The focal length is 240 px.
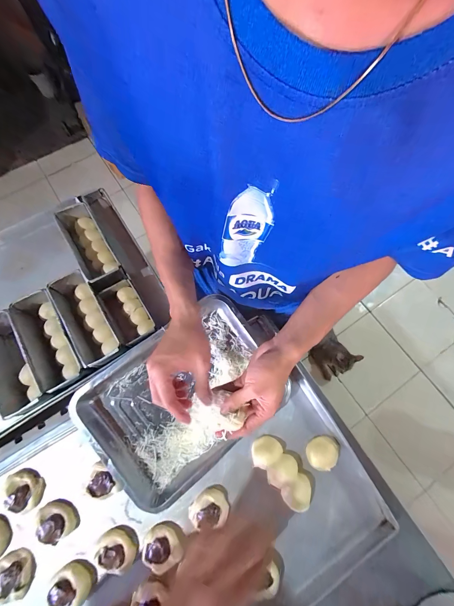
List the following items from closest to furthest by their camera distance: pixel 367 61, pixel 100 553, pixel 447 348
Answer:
pixel 367 61
pixel 100 553
pixel 447 348

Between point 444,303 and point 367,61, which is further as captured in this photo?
point 444,303

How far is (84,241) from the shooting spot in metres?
0.615

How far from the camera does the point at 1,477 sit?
451mm

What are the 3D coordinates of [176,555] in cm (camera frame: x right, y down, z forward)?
(-8.6, 42.4, 41.1)

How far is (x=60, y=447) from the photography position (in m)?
0.474

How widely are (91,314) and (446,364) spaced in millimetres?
1800

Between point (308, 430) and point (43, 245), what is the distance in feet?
2.590

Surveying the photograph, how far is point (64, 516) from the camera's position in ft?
1.424

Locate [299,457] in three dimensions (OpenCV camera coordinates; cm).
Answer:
(14.2, 30.1, 47.7)

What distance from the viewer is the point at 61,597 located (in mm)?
402

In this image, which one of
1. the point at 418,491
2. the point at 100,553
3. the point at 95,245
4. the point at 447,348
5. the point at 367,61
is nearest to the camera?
the point at 367,61

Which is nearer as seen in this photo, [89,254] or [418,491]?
[89,254]

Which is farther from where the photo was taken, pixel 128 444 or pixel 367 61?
pixel 128 444

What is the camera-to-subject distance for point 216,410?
13.80 inches

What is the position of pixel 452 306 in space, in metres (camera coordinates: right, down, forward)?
(1.371, 0.020, 1.477)

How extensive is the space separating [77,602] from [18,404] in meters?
0.345

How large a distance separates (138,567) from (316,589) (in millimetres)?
305

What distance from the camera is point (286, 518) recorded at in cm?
44.4

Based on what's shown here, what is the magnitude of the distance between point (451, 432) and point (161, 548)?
5.278 ft

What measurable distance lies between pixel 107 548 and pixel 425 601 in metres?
0.552

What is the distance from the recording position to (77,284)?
1.870ft

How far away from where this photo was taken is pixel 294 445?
486 millimetres
